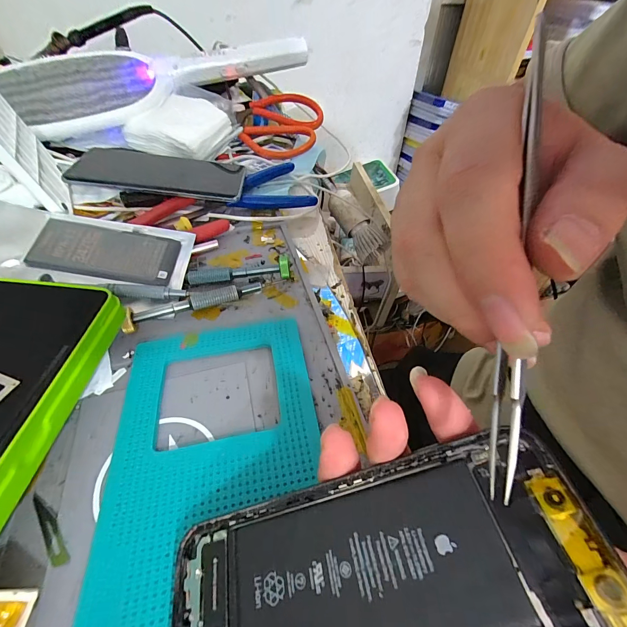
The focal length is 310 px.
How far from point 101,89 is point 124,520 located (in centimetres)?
45.9

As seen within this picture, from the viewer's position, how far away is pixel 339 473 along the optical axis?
0.400 feet

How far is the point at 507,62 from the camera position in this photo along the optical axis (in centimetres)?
67.5

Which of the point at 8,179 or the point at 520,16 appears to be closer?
the point at 8,179

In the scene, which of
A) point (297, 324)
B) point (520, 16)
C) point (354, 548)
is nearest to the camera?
point (354, 548)

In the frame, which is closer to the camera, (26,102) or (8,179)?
(8,179)

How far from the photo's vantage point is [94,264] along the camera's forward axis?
0.237 m

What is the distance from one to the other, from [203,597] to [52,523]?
89 mm

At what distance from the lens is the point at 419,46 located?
0.780 m

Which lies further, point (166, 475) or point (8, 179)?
point (8, 179)

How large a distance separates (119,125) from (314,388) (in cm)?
37.4

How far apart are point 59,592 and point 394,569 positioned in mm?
143

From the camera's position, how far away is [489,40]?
71.6cm

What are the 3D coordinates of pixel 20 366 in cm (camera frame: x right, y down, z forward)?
(-16.1, 2.9, 17.2)

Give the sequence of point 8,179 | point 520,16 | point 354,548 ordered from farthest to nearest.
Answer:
point 520,16, point 8,179, point 354,548

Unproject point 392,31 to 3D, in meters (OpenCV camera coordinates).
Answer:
(0.189, -0.672, 0.741)

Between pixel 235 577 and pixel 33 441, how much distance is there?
4.50 inches

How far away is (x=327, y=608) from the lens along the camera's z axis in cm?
10.3

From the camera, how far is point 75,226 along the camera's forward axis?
0.822 ft

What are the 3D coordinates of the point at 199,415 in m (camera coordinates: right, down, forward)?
(-0.068, 0.060, 0.185)

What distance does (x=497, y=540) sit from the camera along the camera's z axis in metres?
0.095

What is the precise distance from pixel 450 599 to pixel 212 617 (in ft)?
0.285

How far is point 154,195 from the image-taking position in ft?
0.983
